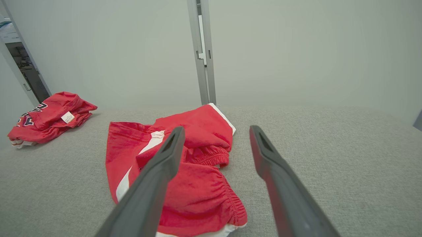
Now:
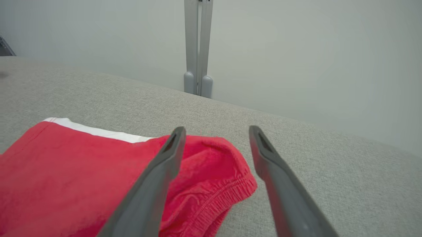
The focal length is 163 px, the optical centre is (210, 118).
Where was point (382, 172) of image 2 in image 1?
[348, 112]
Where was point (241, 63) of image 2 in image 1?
[245, 88]
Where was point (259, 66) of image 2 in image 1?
[258, 87]
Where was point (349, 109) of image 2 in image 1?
[336, 102]
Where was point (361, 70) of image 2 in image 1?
[329, 72]
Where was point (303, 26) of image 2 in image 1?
[278, 55]
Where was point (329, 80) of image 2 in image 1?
[310, 84]
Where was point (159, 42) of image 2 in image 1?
[188, 88]
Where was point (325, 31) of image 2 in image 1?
[293, 54]
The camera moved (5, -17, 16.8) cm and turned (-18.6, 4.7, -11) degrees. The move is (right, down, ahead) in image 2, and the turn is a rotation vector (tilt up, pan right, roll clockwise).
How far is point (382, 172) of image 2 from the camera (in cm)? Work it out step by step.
Same point in image 1: (348, 112)
Lens distortion: too large to triangulate
Estimated depth ≈ 24.5 cm
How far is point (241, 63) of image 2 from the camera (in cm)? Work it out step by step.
Same point in image 1: (245, 88)
Lens distortion: small
Corrected for the turn = (245, 88) rotated by (18.6, -4.7, 11) degrees = (245, 36)
Parallax in y = 36 - 63 = -27 px
Pixels from centre = 36 - 118 = -82 px
Depth = (focal length * move down - pixels from centre * move ahead) / parallax = (163 * (-17) - (-82) * 16.8) / (-27) = (-2771 - (-1377.6)) / (-27) = -1393.4 / (-27) = 51.6 cm
